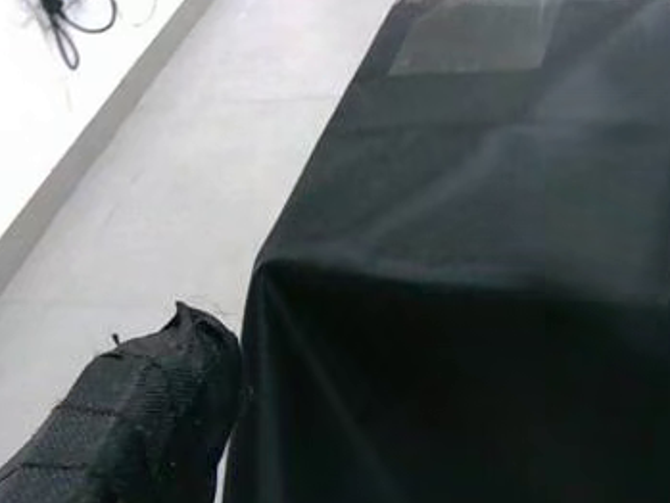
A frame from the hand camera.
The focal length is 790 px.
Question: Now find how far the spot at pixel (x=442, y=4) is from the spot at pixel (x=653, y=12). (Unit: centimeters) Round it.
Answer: ~8 centimeters

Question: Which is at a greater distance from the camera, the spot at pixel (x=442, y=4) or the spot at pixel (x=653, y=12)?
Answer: the spot at pixel (x=442, y=4)

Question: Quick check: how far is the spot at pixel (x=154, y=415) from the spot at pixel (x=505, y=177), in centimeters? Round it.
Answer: ~17 centimeters

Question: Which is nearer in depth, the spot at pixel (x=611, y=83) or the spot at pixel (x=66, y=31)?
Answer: the spot at pixel (x=611, y=83)

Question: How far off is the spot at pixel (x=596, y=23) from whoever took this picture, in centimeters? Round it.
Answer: ~27 centimeters

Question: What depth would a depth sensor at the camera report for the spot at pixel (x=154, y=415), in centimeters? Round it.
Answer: ~8 centimeters

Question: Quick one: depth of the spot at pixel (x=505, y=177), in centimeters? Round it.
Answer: ~23 centimeters

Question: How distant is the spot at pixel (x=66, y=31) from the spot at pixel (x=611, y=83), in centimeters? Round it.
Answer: ~159 centimeters

